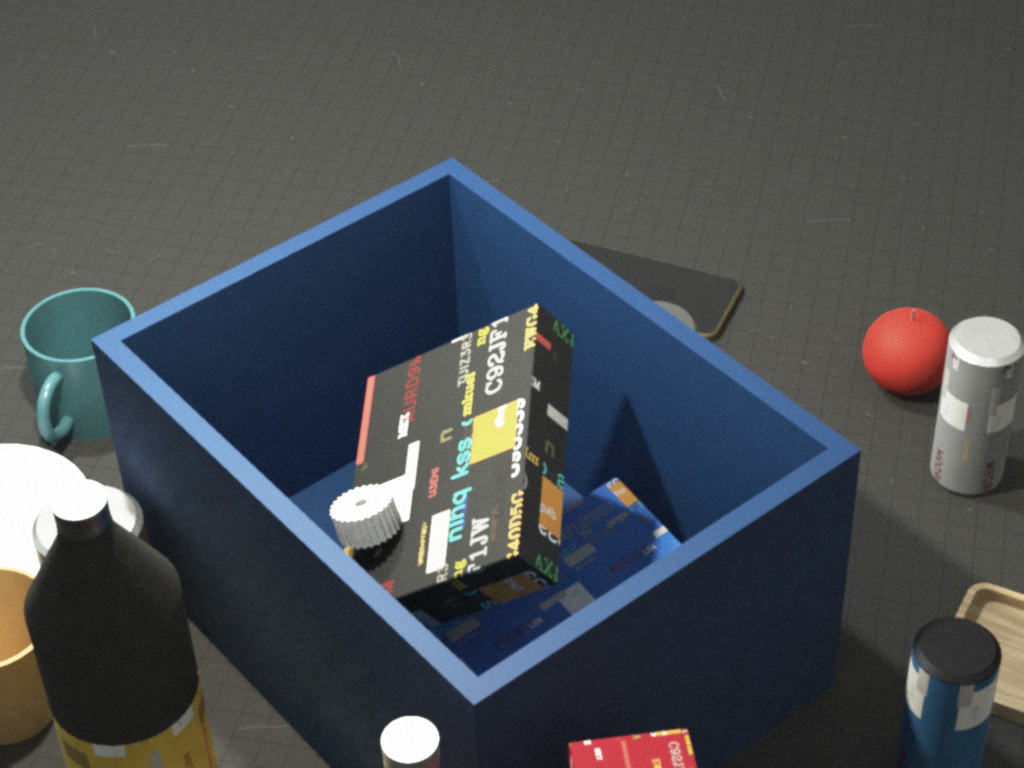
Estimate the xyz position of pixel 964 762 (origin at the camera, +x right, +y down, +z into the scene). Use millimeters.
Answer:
(281, 235, 1291)

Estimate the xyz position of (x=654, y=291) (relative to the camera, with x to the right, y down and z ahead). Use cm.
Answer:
(11.7, -7.6, 170.6)

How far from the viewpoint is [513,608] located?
1360mm

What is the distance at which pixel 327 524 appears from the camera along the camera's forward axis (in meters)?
1.528

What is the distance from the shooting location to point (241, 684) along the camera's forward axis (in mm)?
1423

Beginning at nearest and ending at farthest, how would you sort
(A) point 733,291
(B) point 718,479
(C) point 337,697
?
1. (C) point 337,697
2. (B) point 718,479
3. (A) point 733,291

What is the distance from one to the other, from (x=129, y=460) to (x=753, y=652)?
43.9cm

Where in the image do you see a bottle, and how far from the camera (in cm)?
(115, 644), 114.0 cm

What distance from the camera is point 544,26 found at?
2.020m

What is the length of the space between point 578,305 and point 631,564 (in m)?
0.180

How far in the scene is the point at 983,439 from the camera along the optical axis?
1.492 m

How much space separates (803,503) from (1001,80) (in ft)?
2.679

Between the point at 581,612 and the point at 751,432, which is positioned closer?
the point at 581,612

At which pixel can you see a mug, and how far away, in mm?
[71, 379], 1564 mm

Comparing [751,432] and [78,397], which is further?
[78,397]

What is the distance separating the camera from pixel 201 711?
123.3 cm

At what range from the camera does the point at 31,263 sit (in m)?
1.771

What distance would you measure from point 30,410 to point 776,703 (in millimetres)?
642

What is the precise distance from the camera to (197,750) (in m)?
1.237
